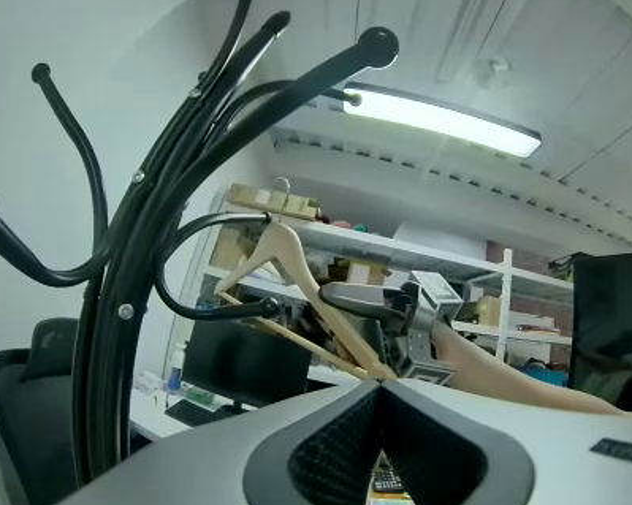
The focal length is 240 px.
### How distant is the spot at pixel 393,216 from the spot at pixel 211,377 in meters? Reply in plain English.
I'd say 2.18 metres.

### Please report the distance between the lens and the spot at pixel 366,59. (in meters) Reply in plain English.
The camera is 0.10 metres from the spot at pixel 366,59.

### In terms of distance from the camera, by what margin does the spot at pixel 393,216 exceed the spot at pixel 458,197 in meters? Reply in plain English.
Close to 0.40 metres.

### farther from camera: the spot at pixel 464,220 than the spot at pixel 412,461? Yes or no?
yes

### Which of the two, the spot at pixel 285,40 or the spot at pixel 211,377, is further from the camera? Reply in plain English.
the spot at pixel 285,40

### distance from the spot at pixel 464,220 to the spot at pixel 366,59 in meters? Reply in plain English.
About 2.48 metres.

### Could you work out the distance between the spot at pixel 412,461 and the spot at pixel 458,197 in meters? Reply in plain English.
Roughly 2.53 metres.

